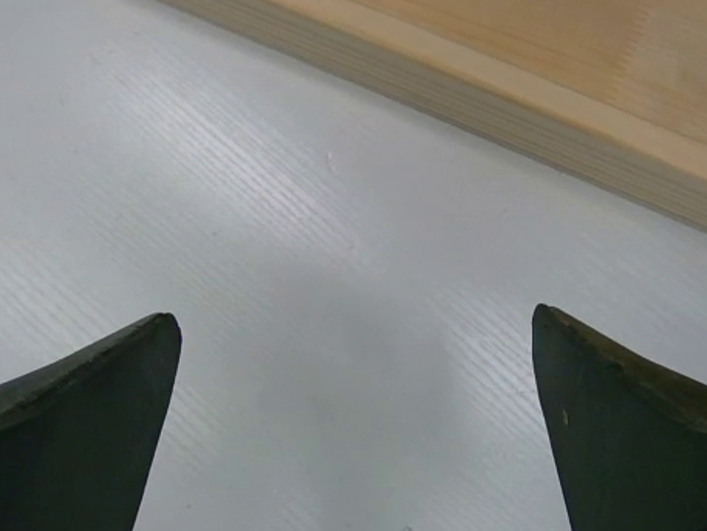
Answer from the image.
How far would I have to move to get from the surface at (58, 285) to the surface at (310, 387) in a straight line?
My estimate is 5.4 inches.

How far would I have to move to get from the surface at (604, 426) to the surface at (532, 525) in a straight line?
My estimate is 7.8 inches.

How far would I have to move to get from the surface at (118, 20) to the surface at (208, 407) in a straight line?
My estimate is 8.2 inches.

What's the z-distance of the surface at (256, 140) from the camera?
Around 12.2 inches.

Is the camera closer to the surface at (532, 525) than to the surface at (118, 20)?
yes

Camera distance of the surface at (208, 407)?
The depth is 11.6 inches.

The surface at (604, 426) further away than the surface at (310, 387)?
no

